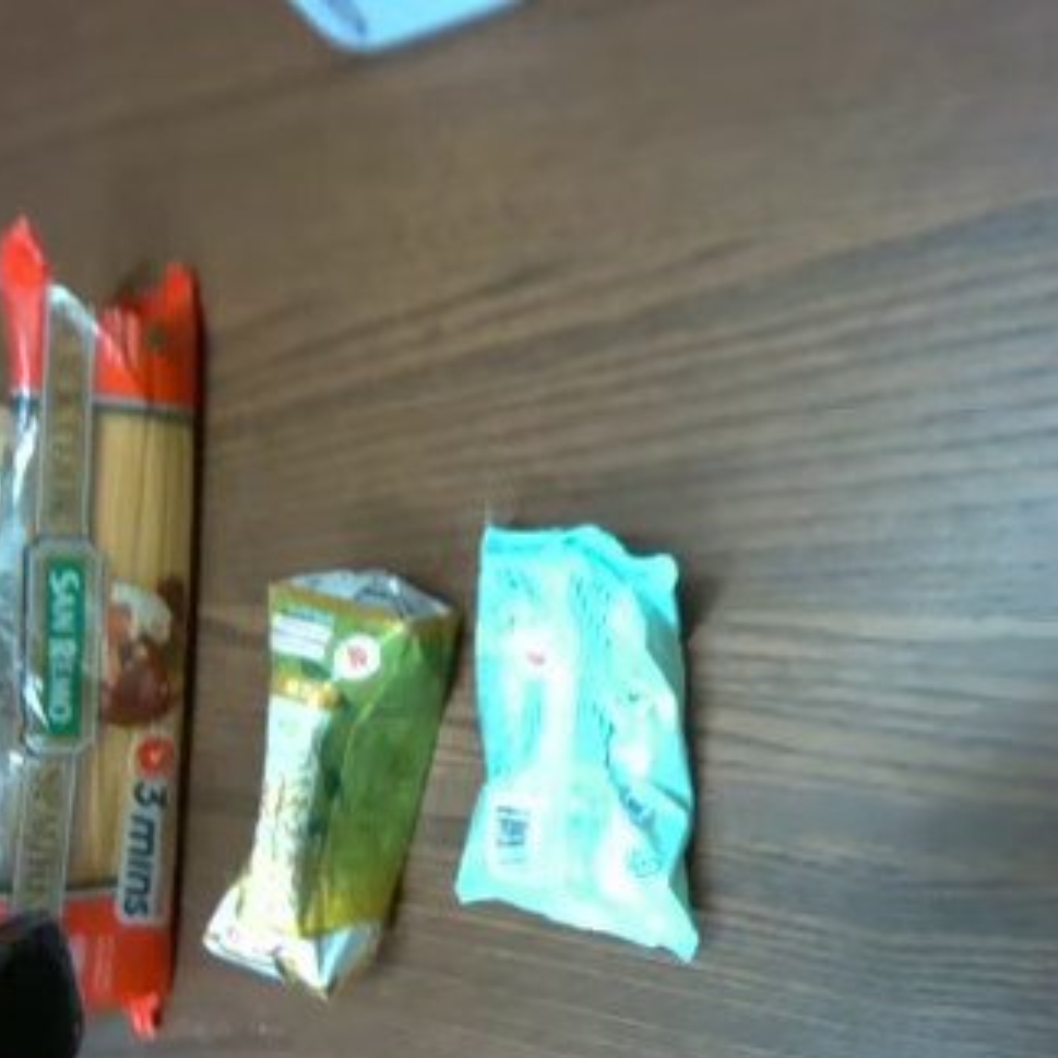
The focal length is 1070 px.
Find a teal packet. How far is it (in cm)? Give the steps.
Pixel: (587, 738)
Opposite edges: (578, 525), (578, 928)
Span in pixels = 928 − 525 = 403 px
Real span ≈ 12.6 cm
Distance = focal length × real span / span in pixels = 1070 × 12.6 / 403 = 33.5 cm
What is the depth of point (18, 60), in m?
0.490
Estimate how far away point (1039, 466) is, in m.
0.299
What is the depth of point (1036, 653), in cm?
29.7
